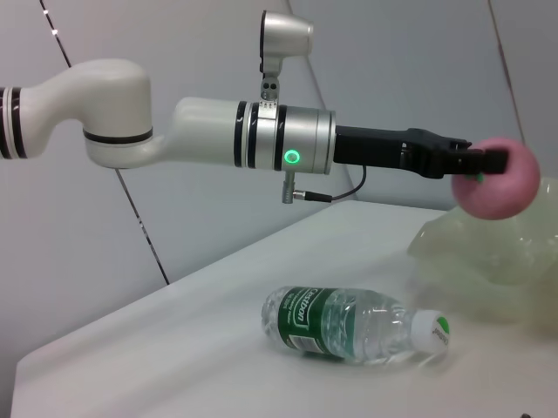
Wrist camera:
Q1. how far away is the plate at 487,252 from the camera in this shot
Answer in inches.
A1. Approx. 21.4 inches

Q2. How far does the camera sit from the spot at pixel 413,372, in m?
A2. Approx. 0.422 metres

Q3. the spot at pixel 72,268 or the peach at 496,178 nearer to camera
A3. The peach at 496,178

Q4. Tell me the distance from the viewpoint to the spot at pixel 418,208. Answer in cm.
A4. Approx. 79.3 centimetres

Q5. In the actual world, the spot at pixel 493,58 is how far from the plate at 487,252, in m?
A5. Approx. 0.213 metres

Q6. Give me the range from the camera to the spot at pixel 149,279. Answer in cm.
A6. Approx. 87.2 centimetres

